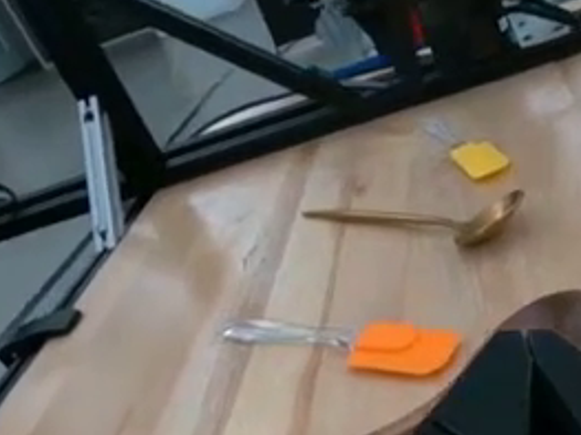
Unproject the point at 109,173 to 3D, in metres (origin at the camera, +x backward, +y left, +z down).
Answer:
(-0.728, 0.164, -0.041)

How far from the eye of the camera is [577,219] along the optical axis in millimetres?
402

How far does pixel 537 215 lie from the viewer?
42.4 centimetres

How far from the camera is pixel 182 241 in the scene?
0.634 meters

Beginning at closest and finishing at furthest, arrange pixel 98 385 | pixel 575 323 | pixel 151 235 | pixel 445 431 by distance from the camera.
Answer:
1. pixel 445 431
2. pixel 575 323
3. pixel 98 385
4. pixel 151 235

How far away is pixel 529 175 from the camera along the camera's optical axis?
1.556 feet

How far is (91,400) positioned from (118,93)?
1.204 ft

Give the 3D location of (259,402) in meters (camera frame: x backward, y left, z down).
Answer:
(-0.388, 0.015, 0.098)

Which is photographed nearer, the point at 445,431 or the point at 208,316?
the point at 445,431

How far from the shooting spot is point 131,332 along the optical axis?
1.720ft

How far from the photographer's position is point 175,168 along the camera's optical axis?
0.769 m

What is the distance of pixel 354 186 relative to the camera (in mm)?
585

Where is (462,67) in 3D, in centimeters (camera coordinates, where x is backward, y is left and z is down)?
(-66.9, -16.3, -14.3)

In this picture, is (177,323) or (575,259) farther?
(177,323)

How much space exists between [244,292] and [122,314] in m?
0.104

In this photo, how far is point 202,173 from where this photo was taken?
76.5cm

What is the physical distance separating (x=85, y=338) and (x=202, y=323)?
0.344 ft

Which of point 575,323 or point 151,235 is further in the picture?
point 151,235

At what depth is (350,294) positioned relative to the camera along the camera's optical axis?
44.1cm

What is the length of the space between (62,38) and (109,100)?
0.067m

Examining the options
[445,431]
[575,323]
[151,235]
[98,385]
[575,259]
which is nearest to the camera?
[445,431]

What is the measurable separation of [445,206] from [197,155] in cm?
34.3

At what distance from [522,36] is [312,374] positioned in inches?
17.00
